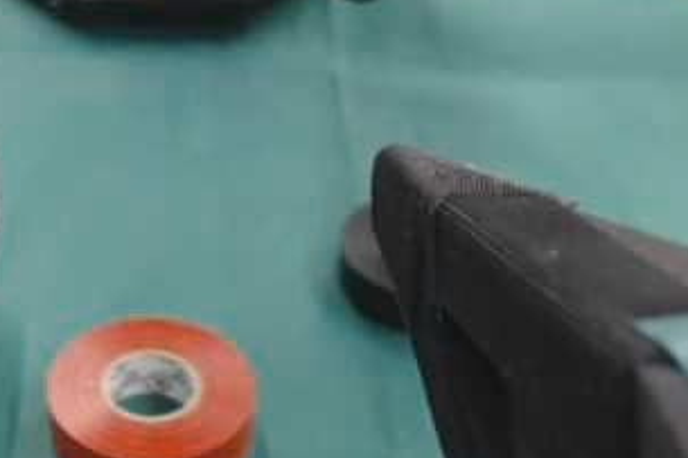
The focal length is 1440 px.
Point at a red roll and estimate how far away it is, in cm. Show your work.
Location: (152, 395)
Edge pixels: (50, 408), (253, 408)
Apparent size = 253 − 50 = 203 px
Physical size ≈ 7.2 cm
Depth = focal length × physical size / apparent size = 1440 × 7.2 / 203 = 51.1 cm
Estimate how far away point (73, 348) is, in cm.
53.6
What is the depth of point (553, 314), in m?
0.104
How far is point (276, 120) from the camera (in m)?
0.709
